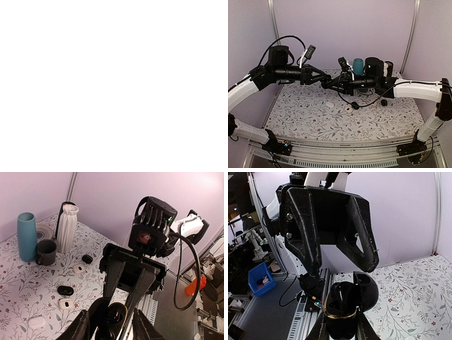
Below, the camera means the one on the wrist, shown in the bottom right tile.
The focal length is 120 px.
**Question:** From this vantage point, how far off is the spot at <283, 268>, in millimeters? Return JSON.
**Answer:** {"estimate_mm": 721}

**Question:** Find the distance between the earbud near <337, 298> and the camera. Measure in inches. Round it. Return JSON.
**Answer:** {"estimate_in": 3}

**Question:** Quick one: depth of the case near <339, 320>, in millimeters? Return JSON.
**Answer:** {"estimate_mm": 66}

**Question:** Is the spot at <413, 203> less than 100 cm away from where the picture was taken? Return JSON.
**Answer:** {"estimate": true}

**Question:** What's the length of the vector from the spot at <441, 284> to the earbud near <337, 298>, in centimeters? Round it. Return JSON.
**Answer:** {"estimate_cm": 59}

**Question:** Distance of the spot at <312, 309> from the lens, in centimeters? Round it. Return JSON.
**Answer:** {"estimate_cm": 47}

